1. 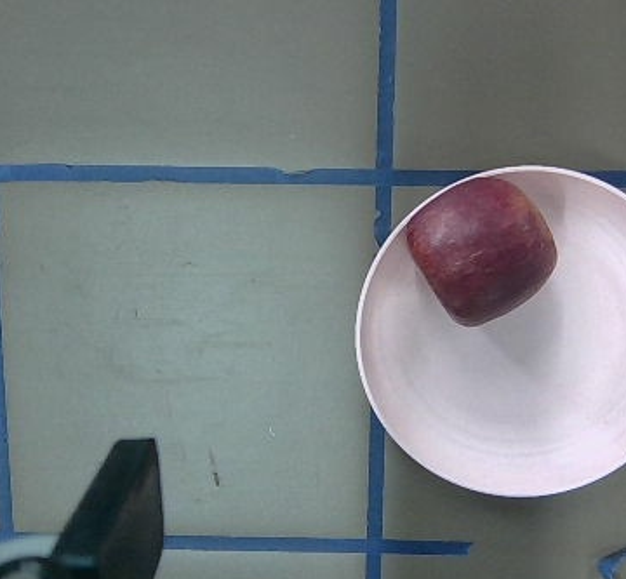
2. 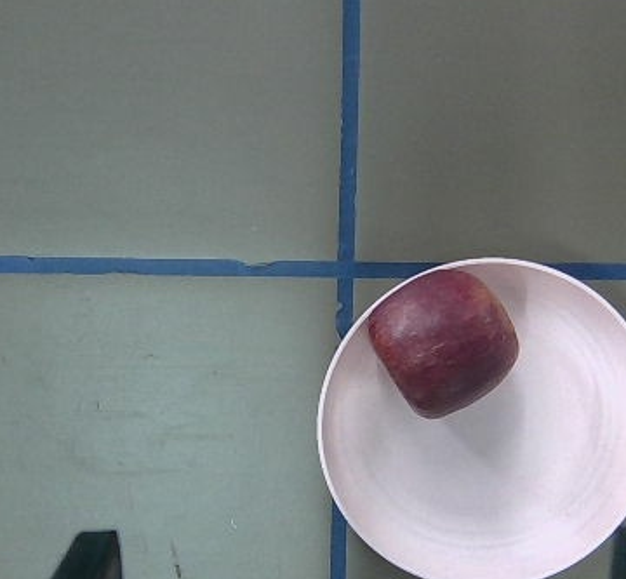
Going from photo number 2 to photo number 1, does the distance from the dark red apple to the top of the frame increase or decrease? decrease
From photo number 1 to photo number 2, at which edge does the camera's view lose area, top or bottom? bottom
